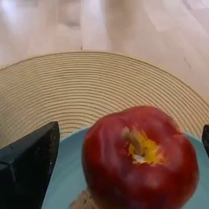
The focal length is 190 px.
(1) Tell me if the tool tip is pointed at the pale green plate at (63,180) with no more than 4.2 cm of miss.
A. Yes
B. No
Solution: B
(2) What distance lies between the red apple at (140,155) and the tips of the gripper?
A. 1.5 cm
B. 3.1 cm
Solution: A
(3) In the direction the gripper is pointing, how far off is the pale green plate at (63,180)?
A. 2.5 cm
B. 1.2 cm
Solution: A
